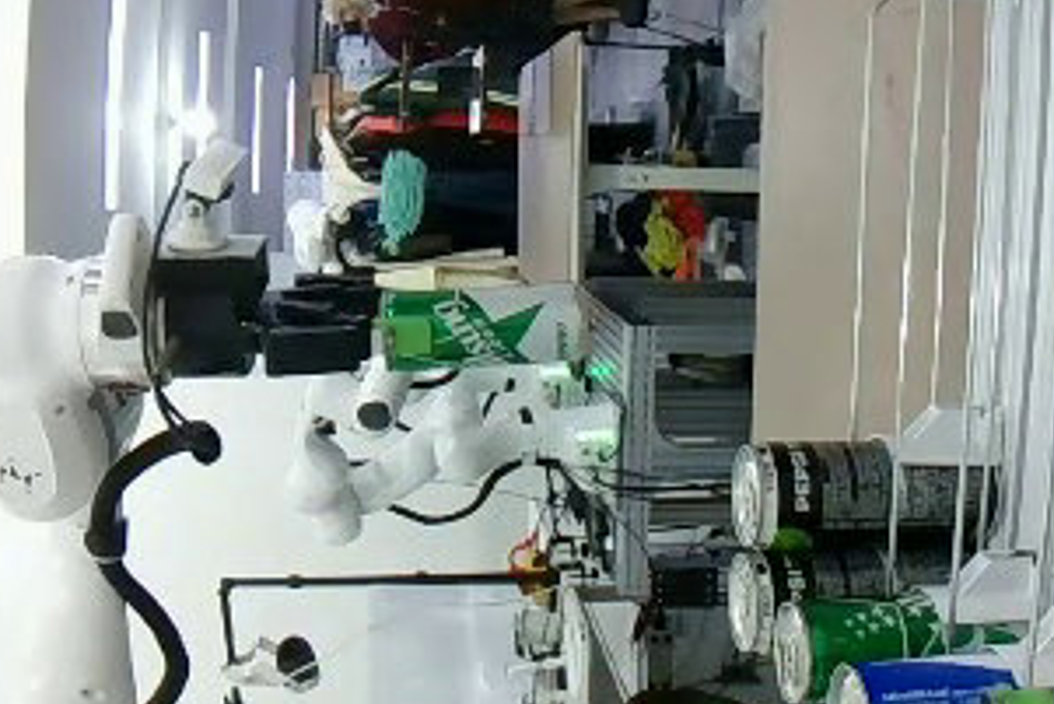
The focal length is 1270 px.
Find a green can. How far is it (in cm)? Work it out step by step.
Location: (810, 635)
Edges: (770, 658), (989, 626)
Span in the image = √((989 - 770)² + (658 - 626)²) = 221 px
Real span ≈ 10.9 cm
Depth = focal length × real span / span in the image = 1270 × 10.9 / 221 = 62.6 cm
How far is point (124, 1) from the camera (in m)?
4.558
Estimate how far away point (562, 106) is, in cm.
256.9
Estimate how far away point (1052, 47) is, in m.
0.606
